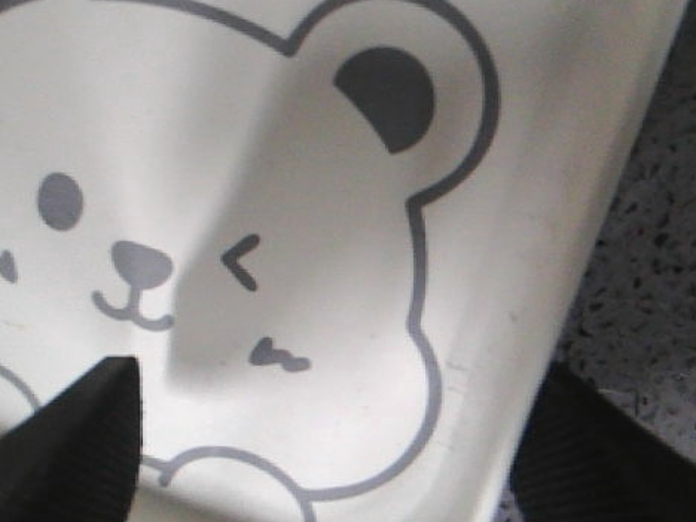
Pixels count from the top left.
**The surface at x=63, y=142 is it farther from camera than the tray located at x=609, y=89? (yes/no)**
yes

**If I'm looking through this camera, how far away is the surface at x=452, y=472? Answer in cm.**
13.5 cm

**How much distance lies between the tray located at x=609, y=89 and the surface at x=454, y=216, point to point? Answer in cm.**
3.2 cm

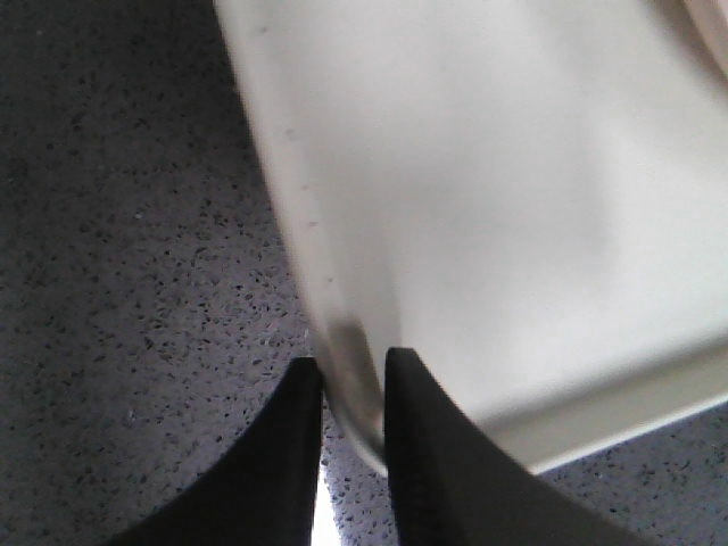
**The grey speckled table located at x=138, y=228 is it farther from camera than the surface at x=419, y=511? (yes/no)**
yes

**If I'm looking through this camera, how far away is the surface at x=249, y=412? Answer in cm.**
20.8 cm

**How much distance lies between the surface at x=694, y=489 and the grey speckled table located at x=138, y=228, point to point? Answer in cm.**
25.6 cm

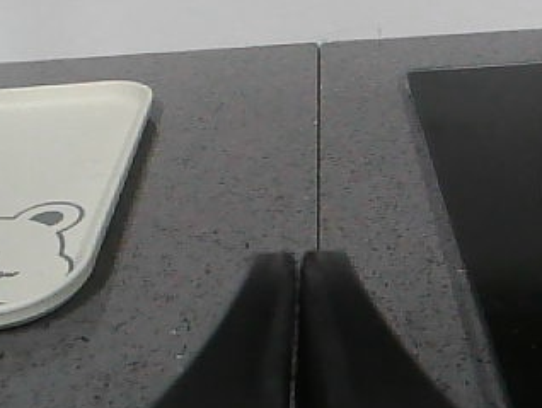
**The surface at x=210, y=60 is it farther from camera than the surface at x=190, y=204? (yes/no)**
yes

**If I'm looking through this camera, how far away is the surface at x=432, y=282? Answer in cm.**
34.8 cm

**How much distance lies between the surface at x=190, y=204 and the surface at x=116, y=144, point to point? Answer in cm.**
9.6 cm

